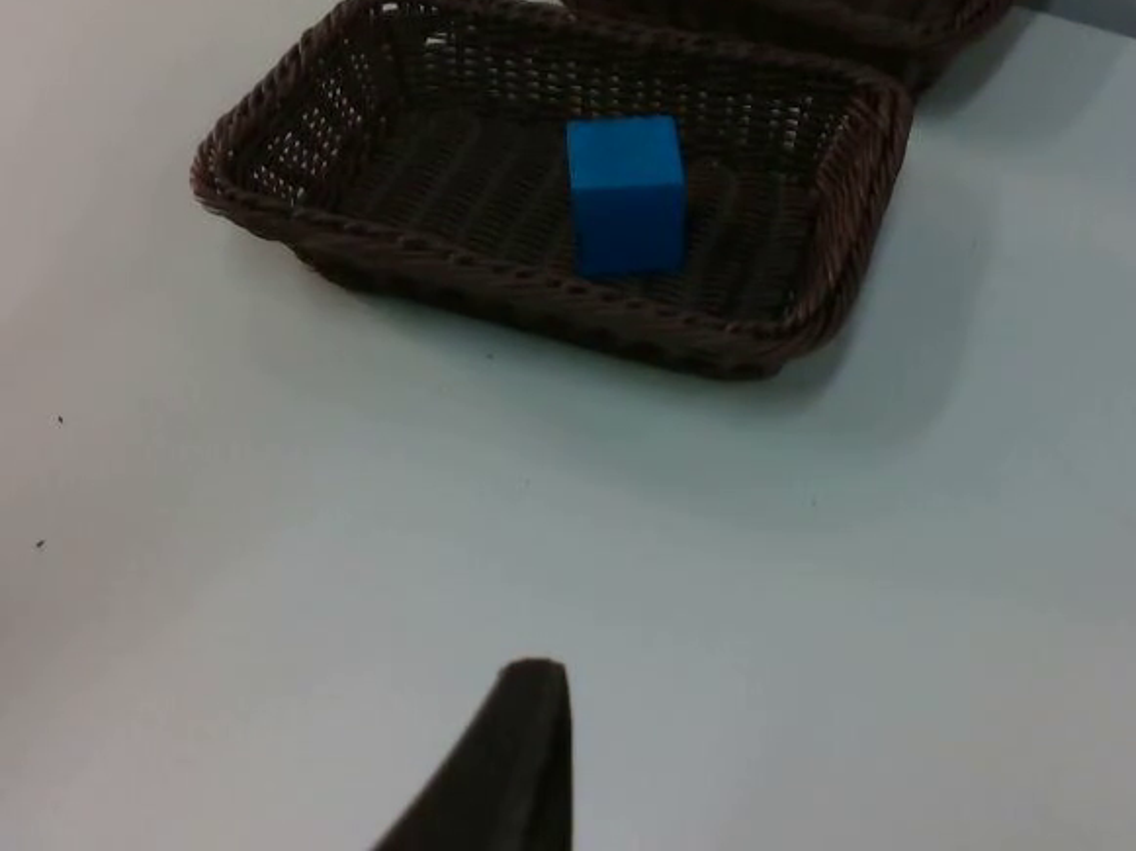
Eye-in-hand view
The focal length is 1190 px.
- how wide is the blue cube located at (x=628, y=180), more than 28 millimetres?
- yes
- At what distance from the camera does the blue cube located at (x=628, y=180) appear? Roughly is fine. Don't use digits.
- five hundred eleven millimetres
